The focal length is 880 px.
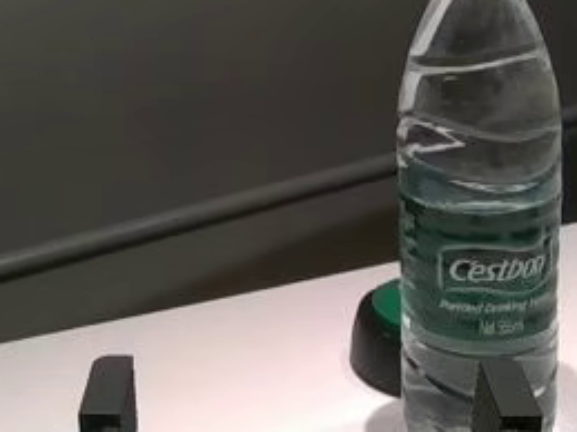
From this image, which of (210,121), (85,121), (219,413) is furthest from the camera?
(210,121)

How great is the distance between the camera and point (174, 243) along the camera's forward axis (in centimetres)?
101.9

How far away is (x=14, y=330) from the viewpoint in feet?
3.138

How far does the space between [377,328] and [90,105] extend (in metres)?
0.564

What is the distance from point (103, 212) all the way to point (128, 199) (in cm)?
3.1

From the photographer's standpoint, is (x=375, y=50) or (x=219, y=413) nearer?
(x=219, y=413)

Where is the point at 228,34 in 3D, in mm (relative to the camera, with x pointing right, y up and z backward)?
(-68, 204, -966)

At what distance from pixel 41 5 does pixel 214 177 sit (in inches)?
11.03

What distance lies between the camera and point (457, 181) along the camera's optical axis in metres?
0.325

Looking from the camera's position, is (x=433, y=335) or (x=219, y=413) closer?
(x=433, y=335)

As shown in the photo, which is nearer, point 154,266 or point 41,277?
point 41,277

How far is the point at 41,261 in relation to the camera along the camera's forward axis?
0.725 meters

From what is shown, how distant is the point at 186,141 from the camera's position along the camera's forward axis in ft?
3.216

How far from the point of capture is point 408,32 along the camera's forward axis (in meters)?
1.087

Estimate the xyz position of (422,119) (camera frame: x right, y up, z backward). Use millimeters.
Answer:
(50, 36, -326)

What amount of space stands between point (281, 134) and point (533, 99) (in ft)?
2.387

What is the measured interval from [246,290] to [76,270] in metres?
0.217

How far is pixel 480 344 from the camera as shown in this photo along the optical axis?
1.129 feet

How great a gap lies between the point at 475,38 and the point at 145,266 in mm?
743

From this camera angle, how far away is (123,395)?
16.1 centimetres

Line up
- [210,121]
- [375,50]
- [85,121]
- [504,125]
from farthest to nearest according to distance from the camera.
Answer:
[375,50] → [210,121] → [85,121] → [504,125]

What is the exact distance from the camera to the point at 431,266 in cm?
34.2

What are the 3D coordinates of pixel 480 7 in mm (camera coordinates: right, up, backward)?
(69, 76, -314)
